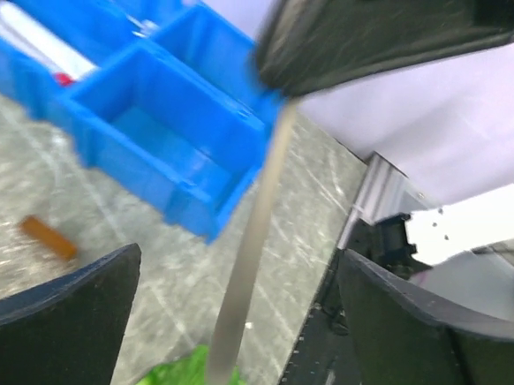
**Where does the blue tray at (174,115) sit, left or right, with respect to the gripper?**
left

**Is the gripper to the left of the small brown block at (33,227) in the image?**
no

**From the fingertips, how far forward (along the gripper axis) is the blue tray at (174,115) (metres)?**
0.367 metres

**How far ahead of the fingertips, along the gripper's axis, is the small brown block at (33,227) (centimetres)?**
12.1 centimetres

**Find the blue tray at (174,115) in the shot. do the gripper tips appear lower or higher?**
lower

